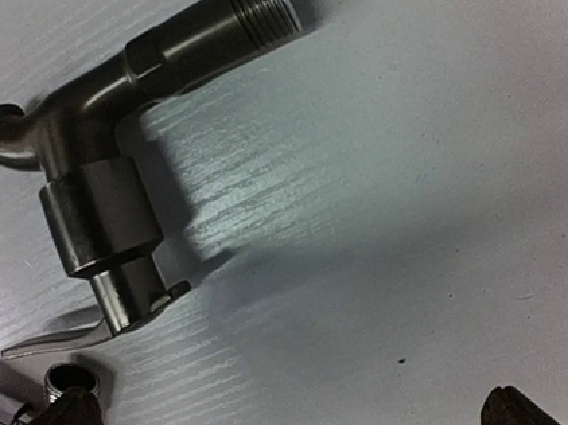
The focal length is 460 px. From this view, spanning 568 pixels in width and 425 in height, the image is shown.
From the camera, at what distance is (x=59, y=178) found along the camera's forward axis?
0.358 feet

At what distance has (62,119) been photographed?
11.3cm

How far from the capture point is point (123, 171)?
0.117 meters

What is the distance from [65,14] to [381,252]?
12.2cm

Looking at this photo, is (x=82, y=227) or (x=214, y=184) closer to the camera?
(x=82, y=227)

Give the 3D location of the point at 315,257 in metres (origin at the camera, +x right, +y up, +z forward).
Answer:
(0.009, -0.013, 0.131)

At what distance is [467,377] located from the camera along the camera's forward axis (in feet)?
0.431

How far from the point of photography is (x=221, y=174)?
0.427 feet

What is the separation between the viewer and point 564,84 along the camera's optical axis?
11.2 centimetres

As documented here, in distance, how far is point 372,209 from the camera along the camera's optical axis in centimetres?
12.6

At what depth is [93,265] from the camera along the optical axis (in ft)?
0.356

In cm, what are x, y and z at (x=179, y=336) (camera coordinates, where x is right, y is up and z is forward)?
(-3.3, -4.0, 14.2)

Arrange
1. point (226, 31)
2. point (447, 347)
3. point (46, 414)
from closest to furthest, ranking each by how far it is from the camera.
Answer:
point (46, 414) < point (226, 31) < point (447, 347)

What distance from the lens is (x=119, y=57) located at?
0.364ft

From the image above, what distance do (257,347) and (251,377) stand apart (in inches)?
0.44

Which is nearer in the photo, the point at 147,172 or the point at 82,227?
the point at 82,227

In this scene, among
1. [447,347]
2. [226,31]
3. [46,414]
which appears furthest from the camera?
[447,347]

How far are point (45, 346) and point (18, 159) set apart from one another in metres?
0.072

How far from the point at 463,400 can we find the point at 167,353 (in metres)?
0.096

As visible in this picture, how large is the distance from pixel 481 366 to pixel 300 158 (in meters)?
0.085

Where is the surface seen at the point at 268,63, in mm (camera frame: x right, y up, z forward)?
(-4, 41, 122)

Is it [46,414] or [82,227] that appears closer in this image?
[46,414]
